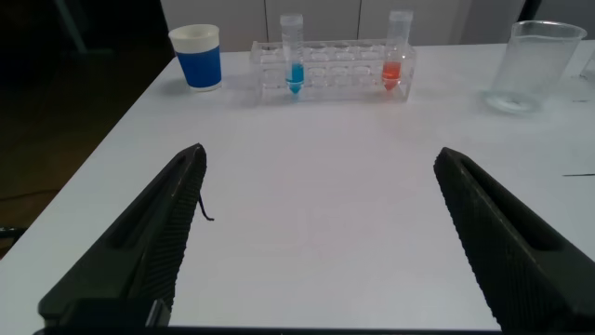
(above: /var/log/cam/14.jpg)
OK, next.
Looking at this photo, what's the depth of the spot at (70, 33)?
2.986 m
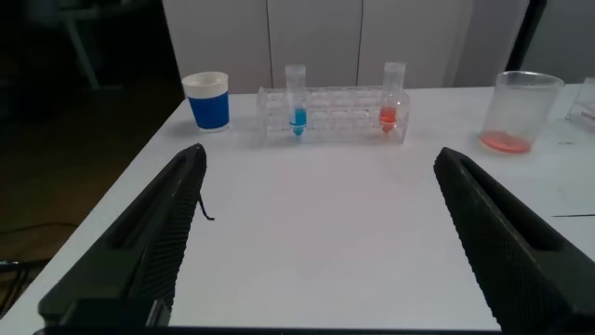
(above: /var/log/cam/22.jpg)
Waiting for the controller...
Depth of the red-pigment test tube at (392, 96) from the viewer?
0.472 m
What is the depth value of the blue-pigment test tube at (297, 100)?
0.466 m
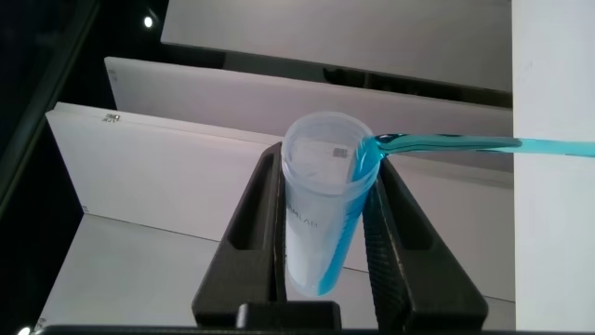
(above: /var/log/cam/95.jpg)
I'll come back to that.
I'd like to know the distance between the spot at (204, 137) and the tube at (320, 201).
0.793 m
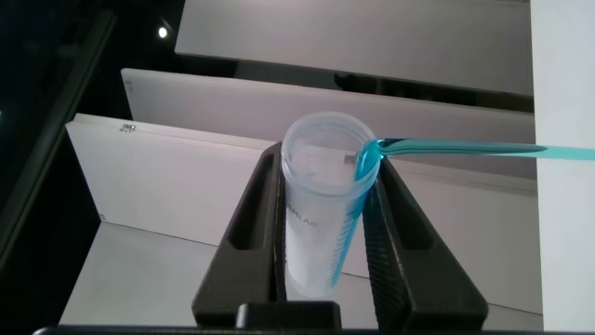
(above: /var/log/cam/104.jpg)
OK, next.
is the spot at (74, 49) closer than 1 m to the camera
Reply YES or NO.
NO
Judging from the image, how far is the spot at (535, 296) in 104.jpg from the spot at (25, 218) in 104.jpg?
2.905 m
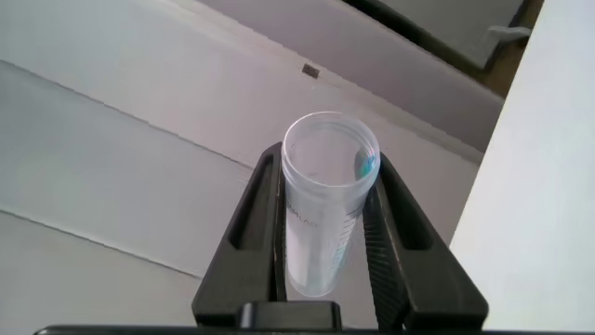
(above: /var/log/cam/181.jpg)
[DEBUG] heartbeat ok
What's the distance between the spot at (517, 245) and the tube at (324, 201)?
0.270 m
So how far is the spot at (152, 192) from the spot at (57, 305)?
0.416 m
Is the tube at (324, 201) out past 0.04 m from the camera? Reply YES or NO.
YES
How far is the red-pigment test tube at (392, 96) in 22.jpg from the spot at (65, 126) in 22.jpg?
2.831 m
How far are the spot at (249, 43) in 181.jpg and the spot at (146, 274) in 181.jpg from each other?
0.770 m
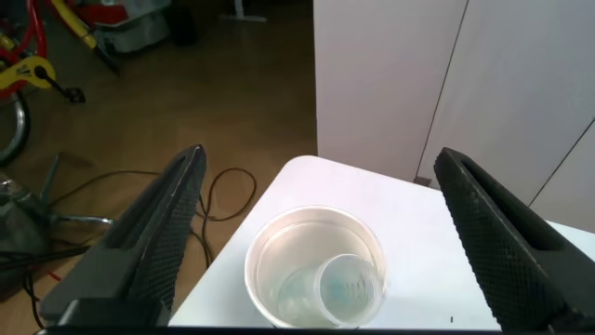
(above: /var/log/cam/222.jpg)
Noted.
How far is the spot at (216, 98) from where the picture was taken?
1.978 m
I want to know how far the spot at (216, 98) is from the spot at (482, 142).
1.550 m
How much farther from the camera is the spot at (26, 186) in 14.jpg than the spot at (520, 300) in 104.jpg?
0.636 m
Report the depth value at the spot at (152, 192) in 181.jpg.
0.981 m
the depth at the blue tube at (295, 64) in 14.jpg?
0.433 m
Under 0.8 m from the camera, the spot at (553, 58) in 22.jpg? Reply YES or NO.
NO
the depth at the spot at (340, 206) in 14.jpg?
0.303 m
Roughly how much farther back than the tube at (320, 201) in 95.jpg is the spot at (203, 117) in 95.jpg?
1.027 m
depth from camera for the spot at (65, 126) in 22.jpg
2.444 m
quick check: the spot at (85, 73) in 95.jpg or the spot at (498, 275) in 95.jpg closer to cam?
The spot at (498, 275) in 95.jpg
